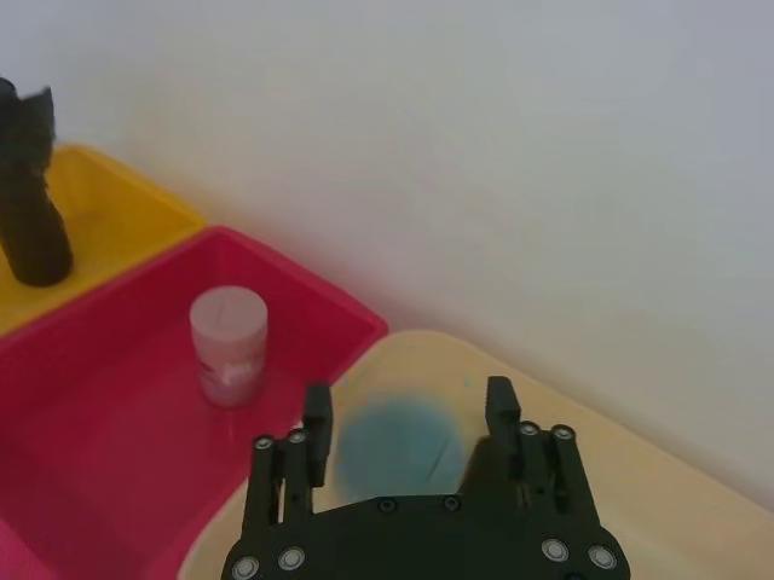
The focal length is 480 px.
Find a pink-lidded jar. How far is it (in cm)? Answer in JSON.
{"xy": [230, 314], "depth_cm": 32.5}
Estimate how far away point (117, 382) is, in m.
0.367
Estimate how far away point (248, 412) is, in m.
0.367
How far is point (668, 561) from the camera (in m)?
0.321
